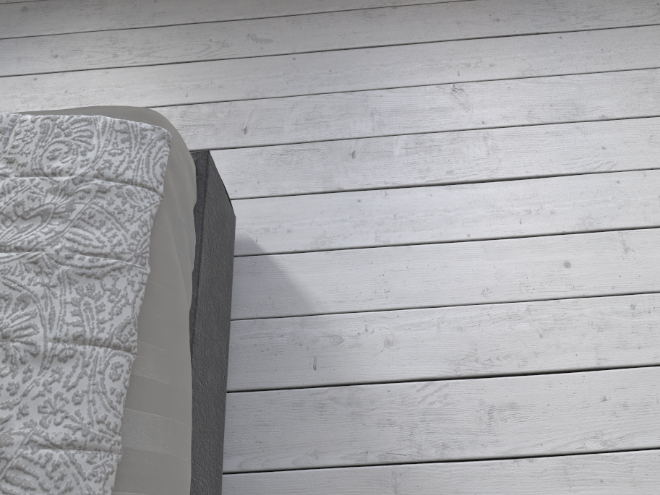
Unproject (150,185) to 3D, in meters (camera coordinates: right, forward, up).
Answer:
(-0.30, 1.06, 0.10)

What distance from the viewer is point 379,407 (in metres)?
1.40

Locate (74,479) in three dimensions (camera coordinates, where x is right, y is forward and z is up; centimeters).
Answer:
(-32, 81, -29)

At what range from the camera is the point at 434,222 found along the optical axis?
1616 millimetres

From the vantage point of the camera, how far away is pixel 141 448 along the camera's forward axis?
0.90 metres

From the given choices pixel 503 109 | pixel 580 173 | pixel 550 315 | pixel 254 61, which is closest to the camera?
pixel 550 315

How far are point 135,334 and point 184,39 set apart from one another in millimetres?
1346

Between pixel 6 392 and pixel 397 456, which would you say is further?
pixel 397 456

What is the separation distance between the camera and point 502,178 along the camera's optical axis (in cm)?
166

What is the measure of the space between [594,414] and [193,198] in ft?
3.11

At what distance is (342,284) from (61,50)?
1235 mm

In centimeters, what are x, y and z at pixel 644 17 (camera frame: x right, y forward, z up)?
(95, 190, 69)

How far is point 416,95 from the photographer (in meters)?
1.83

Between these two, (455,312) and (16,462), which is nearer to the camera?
(16,462)

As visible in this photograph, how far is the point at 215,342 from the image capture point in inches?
52.8

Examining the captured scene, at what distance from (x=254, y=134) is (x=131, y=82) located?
45cm

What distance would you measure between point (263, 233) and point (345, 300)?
29 cm

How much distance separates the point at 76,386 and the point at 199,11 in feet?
5.05

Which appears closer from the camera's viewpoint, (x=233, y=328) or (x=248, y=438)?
(x=248, y=438)

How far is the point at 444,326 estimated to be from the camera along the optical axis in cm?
148

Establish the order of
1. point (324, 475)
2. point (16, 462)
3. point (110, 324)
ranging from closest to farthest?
1. point (16, 462)
2. point (110, 324)
3. point (324, 475)

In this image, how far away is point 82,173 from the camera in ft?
3.38

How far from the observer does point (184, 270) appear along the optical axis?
1.14 m
